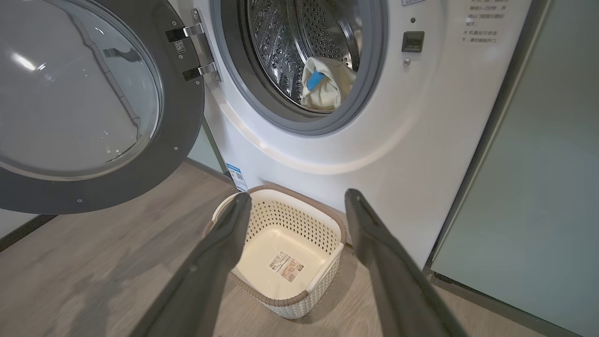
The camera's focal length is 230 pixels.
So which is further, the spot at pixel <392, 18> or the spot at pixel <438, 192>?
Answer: the spot at pixel <438, 192>
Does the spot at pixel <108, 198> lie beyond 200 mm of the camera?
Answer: Yes
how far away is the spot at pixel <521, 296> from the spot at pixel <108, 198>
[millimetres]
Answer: Roughly 782 mm.
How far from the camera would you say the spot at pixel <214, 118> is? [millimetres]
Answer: Roughly 599 mm.
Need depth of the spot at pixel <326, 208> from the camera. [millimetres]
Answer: 527 mm from the camera.
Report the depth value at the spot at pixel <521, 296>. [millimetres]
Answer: It's about 352 mm away.
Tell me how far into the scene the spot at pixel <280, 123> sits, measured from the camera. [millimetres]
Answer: Roughly 482 mm from the viewpoint.
